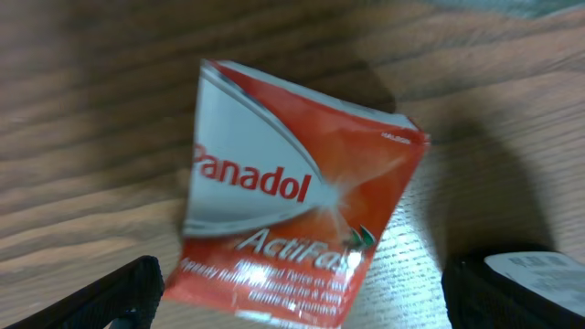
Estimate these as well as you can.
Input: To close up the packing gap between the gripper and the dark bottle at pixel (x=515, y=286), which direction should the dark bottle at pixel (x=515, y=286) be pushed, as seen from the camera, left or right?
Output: left
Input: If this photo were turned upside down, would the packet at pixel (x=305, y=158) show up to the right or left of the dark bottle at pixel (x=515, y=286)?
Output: right
